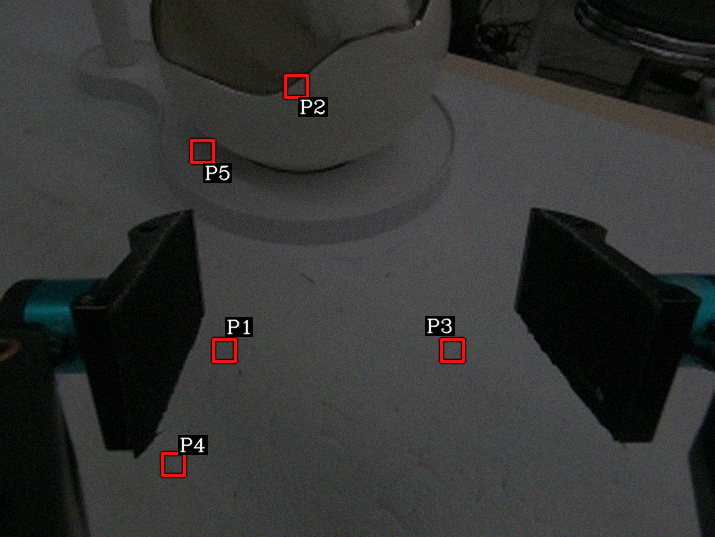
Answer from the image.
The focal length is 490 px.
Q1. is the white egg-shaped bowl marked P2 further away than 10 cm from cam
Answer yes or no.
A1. yes

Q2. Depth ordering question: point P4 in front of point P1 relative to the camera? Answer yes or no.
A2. yes

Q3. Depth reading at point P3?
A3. 19.4 cm

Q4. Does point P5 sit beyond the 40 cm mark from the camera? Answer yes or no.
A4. no

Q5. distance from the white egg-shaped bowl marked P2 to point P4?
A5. 13.9 cm

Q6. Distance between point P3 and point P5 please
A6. 16.0 cm

